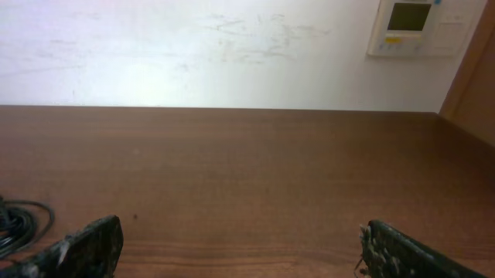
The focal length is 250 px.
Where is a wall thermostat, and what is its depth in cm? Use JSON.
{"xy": [421, 26], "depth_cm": 54.2}
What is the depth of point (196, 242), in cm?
28.3
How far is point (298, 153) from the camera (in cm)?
45.3
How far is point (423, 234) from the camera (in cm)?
30.5
